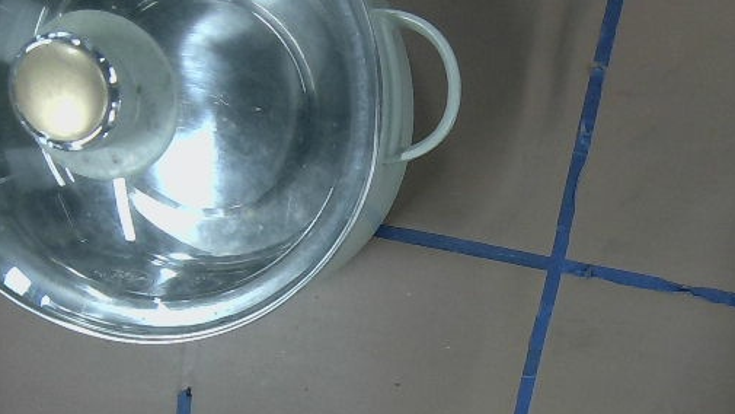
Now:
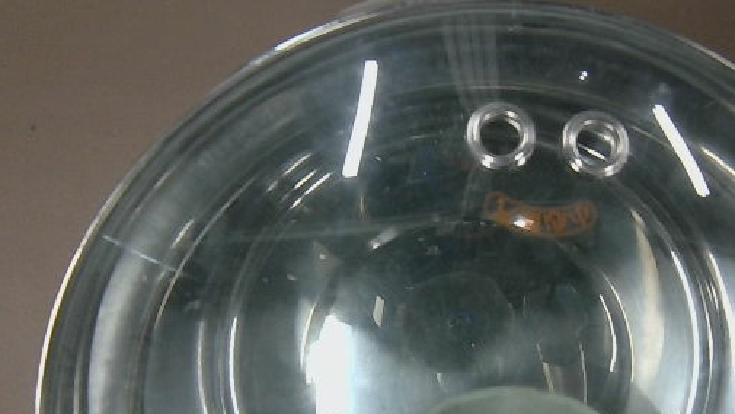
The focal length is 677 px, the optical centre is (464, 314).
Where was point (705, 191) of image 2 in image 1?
out of view
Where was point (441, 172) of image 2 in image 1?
out of view
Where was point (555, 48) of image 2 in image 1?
out of view
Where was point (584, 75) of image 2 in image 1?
out of view
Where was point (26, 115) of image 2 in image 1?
out of view
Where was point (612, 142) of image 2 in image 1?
out of view
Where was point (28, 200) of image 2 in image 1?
out of view
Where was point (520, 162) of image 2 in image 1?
out of view
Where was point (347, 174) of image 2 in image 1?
out of view
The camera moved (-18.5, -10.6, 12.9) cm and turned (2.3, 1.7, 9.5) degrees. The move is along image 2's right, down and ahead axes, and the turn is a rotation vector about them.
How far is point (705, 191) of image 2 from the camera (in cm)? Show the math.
In image 1: out of view, so can't triangulate
Depth ≈ 20.0 cm
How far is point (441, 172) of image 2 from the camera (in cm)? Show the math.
In image 1: out of view, so can't triangulate
Depth ≈ 22.5 cm
